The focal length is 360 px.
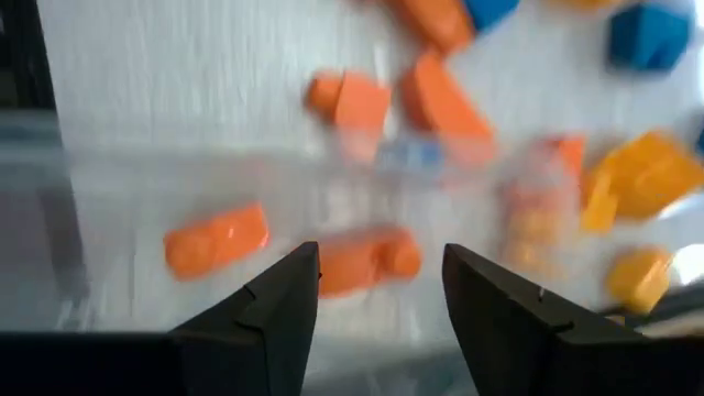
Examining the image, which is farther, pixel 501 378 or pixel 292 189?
pixel 292 189

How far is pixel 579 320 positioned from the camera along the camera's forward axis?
0.198 ft

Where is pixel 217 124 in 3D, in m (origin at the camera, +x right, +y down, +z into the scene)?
(-0.101, -0.056, 0.271)

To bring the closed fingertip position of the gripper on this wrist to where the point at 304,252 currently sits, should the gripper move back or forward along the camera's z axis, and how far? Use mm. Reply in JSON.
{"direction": "back", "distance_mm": 19}

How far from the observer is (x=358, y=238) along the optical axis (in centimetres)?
29.6

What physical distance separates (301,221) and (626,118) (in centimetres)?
34.4

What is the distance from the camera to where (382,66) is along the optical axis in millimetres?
295

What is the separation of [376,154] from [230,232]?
0.403 ft

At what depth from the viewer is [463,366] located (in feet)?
1.082

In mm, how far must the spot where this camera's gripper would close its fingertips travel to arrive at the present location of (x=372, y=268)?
148

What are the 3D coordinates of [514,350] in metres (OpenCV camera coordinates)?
(0.033, 0.030, 0.070)

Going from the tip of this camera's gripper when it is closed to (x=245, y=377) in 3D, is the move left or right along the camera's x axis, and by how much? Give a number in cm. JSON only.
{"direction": "left", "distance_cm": 2.4}

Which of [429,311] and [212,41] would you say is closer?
[212,41]

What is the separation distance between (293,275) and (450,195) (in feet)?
0.857

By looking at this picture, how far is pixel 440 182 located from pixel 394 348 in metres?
0.152

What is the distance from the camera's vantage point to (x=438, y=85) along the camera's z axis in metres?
0.279

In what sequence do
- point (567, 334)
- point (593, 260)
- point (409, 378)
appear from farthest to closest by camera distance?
point (593, 260) → point (409, 378) → point (567, 334)

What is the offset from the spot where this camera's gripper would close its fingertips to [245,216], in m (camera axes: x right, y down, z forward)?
(-0.081, -0.007, 0.131)

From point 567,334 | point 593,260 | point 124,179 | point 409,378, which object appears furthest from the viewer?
point 593,260

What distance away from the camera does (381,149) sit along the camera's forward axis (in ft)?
0.928

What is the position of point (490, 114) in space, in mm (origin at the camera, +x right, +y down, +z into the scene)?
(127, -76, 322)

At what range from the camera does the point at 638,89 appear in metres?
0.362

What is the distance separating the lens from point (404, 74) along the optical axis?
0.962 ft

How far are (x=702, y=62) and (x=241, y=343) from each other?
1.776 ft

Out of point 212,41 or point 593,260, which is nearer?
point 212,41

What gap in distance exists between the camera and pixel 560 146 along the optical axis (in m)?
0.306
